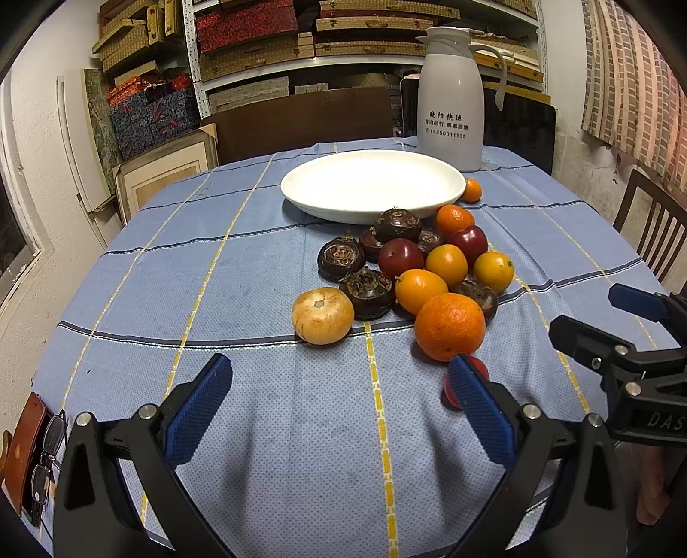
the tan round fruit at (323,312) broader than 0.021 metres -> yes
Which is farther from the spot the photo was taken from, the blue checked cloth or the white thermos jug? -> the white thermos jug
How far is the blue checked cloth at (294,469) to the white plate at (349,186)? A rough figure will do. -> 0.37 metres
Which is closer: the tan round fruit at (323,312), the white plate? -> the tan round fruit
